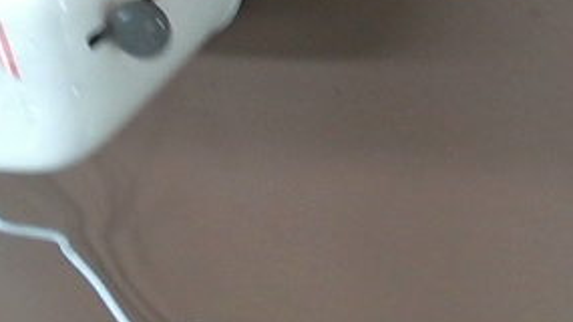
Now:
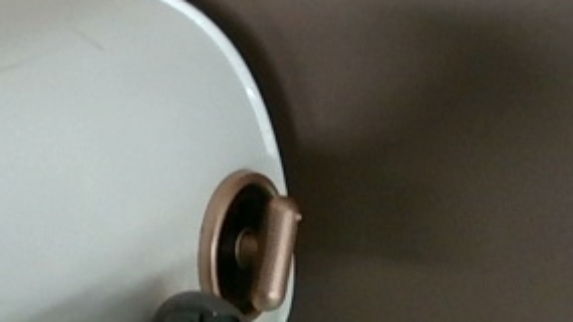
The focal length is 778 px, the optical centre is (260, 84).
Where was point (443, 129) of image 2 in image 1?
out of view
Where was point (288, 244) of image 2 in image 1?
out of view
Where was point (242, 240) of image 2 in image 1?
out of view
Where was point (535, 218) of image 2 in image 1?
out of view
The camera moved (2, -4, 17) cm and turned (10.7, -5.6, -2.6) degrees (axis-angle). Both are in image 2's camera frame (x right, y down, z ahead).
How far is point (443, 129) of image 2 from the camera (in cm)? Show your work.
In image 1: out of view, so can't triangulate
Depth by eye ≈ 21.1 cm
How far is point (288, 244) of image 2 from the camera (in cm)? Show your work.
In image 1: out of view, so can't triangulate
Depth by eye ≈ 20.7 cm
